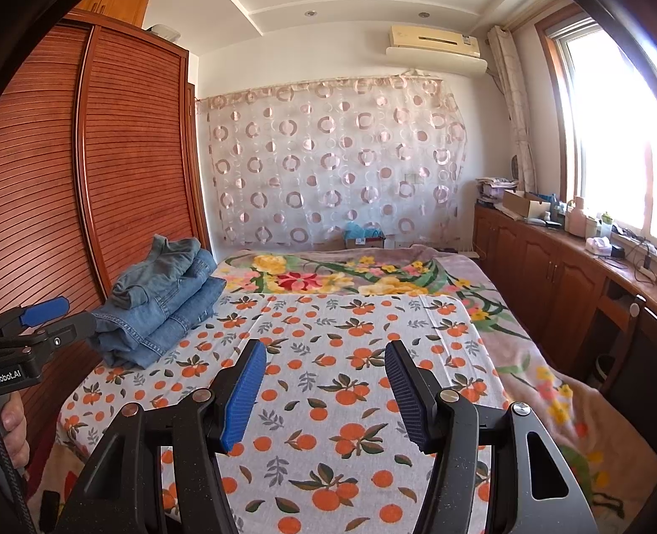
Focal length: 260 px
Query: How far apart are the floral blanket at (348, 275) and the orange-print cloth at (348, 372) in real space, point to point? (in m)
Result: Approximately 0.85 m.
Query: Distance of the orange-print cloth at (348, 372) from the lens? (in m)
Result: Its depth is about 0.31 m.
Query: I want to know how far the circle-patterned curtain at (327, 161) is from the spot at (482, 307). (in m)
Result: approx 1.48 m
